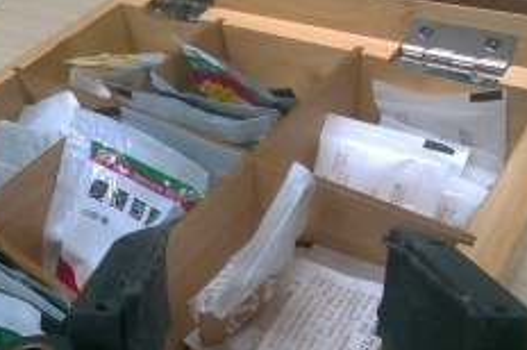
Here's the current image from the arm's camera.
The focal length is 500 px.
Looking from the camera, should the label 'the white packet at pixel <237, 292> is on the left of the shiny hinge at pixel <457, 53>' be rejected?
Answer:
No.
If the white packet at pixel <237, 292> tows the shiny hinge behind it, which way is the pair heading in the image, left or right?
Answer:
Left.
